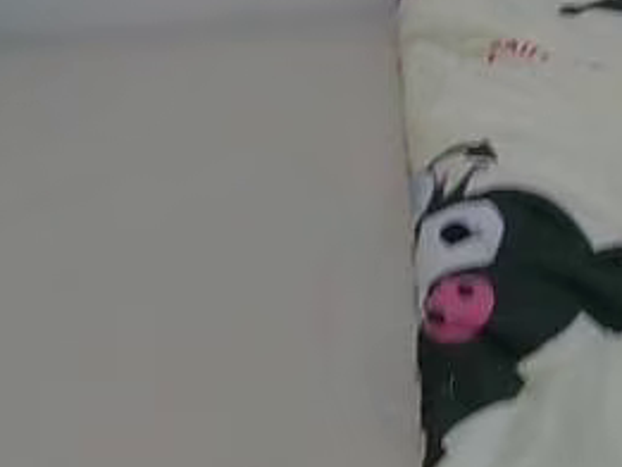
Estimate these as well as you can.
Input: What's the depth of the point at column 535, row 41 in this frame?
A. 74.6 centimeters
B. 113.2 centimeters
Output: A
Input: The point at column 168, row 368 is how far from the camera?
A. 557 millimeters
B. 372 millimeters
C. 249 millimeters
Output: A
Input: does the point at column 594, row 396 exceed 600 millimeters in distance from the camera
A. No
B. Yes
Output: A
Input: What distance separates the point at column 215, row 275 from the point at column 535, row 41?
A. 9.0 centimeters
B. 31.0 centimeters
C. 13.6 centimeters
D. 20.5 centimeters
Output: B
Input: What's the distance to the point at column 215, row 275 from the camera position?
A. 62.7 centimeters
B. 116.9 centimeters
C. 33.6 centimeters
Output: A
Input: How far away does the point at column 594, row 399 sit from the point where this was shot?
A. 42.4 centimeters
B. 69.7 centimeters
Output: A
